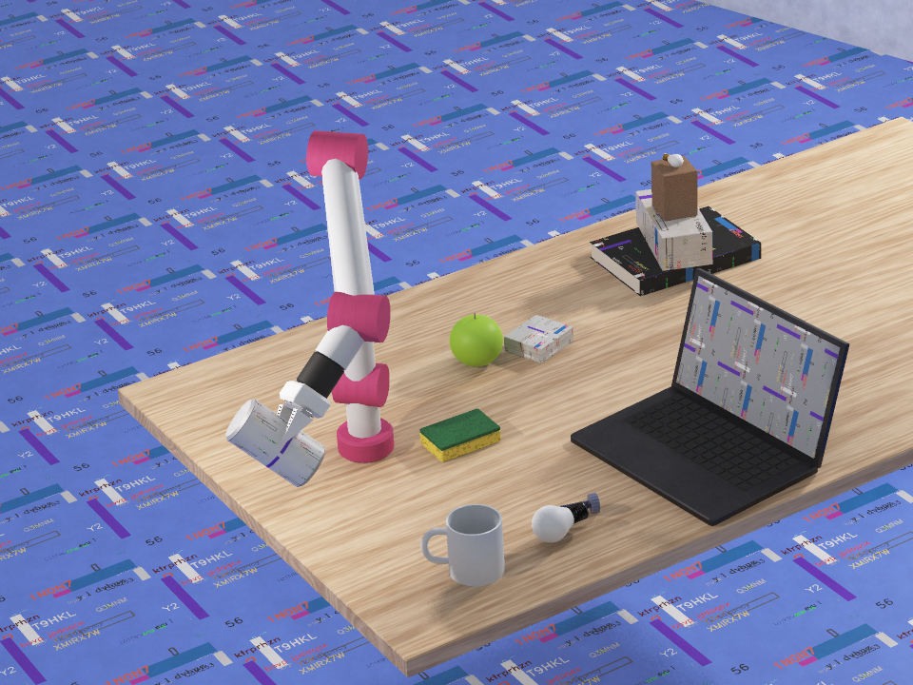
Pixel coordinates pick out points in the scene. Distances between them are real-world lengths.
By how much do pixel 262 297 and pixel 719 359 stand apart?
2473mm

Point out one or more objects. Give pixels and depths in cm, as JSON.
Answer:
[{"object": "can", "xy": [268, 447], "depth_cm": 346.9}]

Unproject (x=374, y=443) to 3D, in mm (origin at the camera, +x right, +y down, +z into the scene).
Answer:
(-121, 149, 3858)

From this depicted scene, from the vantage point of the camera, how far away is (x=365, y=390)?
3816mm

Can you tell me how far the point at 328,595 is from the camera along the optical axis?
3.611 metres

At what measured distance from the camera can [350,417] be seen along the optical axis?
3.860 metres

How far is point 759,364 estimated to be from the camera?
3848mm

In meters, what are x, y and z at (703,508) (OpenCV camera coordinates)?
(0.348, 0.234, 3.700)

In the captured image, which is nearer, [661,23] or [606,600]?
[606,600]

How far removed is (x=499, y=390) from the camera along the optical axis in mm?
4033

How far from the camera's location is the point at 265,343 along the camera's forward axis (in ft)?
13.770

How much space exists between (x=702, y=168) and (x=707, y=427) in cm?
287.8

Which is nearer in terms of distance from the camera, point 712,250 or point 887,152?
point 712,250

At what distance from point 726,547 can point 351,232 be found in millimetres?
1881

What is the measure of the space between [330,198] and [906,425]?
94.3 centimetres

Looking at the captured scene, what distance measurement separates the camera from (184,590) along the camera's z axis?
5.196 meters

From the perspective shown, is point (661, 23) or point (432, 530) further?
point (661, 23)

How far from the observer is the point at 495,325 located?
160.41 inches
